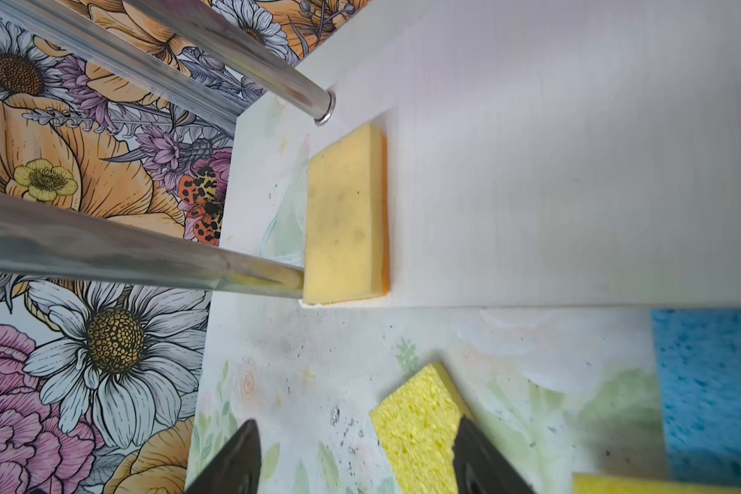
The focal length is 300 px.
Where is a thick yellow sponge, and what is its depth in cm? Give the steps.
Pixel: (346, 255)
Endpoints: (345, 137), (345, 300)
Span in the image = 300 - 137 = 163 px
Actual span ≈ 11.5 cm
Distance from the camera = focal length × actual span / span in the image = 300 × 11.5 / 163 = 21.2 cm
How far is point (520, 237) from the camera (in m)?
0.15
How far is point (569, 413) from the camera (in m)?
0.18
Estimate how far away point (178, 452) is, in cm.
56.0
